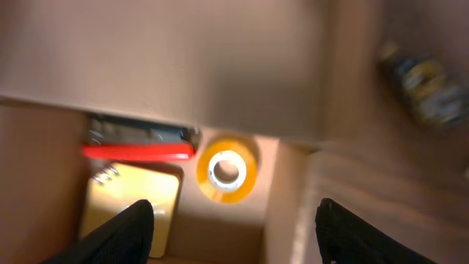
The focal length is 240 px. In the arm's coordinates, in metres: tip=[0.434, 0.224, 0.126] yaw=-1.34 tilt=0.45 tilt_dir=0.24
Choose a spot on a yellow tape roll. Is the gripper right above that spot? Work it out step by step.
Yellow tape roll: pixel (228, 170)
Spot straight below the gripper: (233, 169)
Error right in the picture ≈ -0.005 m
Error up in the picture ≈ -0.001 m
Picture right, in the arm's axes = (cos(yaw), sin(yaw)) = (cos(-1.34), sin(-1.34)) = (0.229, -0.973)
Picture up, in the arm's axes = (-sin(yaw), cos(yaw)) = (0.973, 0.229)
Move = error right × picture right + error up × picture up = -0.005 × (0.229, -0.973) + (-0.001) × (0.973, 0.229) = (-0.002, 0.005) m
New position = tip + move = (0.434, 0.224) + (-0.002, 0.005) = (0.432, 0.229) m
Length of the move = √((-0.002)² + 0.005²) = 0.005 m
Lined up (within 0.02 m)? 0.005 < 0.02, so yes
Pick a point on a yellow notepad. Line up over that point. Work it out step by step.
Yellow notepad: pixel (143, 186)
Spot straight below the gripper: (233, 169)
Error right in the picture ≈ -0.084 m
Error up in the picture ≈ -0.015 m
Picture right, in the arm's axes = (cos(yaw), sin(yaw)) = (cos(-1.34), sin(-1.34)) = (0.229, -0.973)
Picture up, in the arm's axes = (-sin(yaw), cos(yaw)) = (0.973, 0.229)
Move = error right × picture right + error up × picture up = -0.084 × (0.229, -0.973) + (-0.015) × (0.973, 0.229) = (-0.034, 0.078) m
New position = tip + move = (0.434, 0.224) + (-0.034, 0.078) = (0.400, 0.302) m
Length of the move = √((-0.034)² + 0.078²) = 0.085 m
Lined up before moving (within 0.02 m)? 0.085 ≥ 0.02, so no
